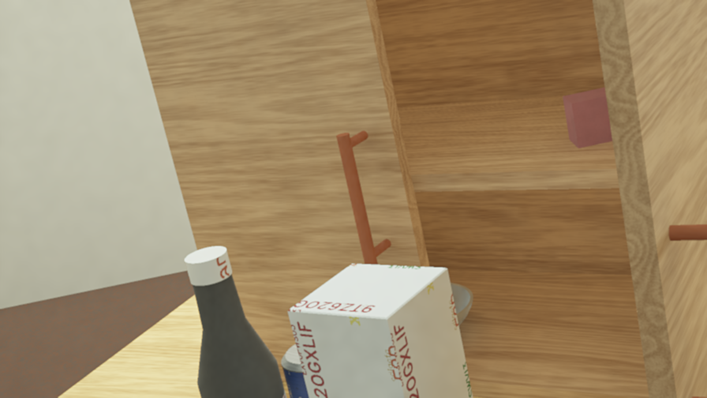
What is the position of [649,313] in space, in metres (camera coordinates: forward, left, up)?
(0.510, -0.147, -0.057)

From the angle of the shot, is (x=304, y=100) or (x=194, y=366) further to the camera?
(x=194, y=366)

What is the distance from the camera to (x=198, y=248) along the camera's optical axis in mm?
1024

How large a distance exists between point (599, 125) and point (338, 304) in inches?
12.91

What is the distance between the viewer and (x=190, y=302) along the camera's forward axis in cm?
130.5

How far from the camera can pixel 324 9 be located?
84.2 centimetres

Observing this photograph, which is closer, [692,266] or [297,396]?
[692,266]

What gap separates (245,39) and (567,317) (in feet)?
1.342

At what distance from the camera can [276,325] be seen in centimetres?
100.4

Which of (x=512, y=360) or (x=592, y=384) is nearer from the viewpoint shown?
(x=592, y=384)

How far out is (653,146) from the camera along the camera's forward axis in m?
0.498

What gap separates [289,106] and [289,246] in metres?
0.139

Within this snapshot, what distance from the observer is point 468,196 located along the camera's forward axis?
1.136 m

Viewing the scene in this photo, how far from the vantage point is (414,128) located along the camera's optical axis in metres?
1.031

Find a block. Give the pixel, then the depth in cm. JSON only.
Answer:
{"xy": [588, 118], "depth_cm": 83.6}

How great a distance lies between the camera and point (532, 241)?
3.650 ft

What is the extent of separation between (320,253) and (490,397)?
0.654ft

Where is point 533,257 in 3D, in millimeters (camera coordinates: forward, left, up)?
(1119, -196, -63)
